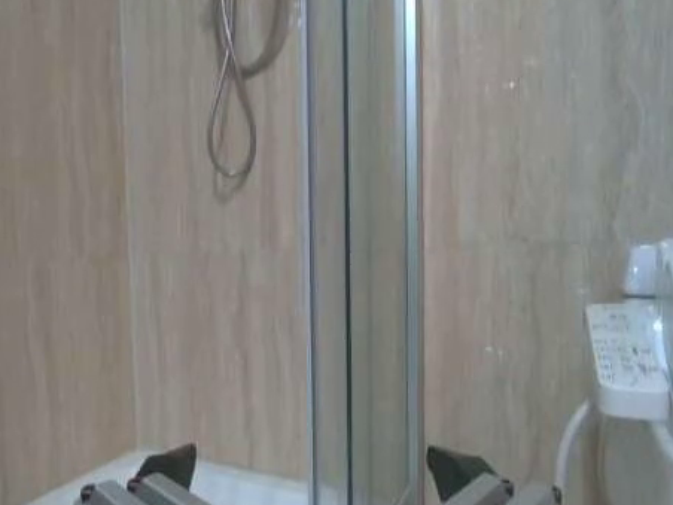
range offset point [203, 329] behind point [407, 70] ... 18.2cm
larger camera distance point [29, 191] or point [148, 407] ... point [148, 407]
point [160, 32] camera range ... 129.5cm
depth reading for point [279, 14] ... 117.1cm
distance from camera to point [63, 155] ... 116.2cm
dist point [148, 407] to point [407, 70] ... 93.8cm
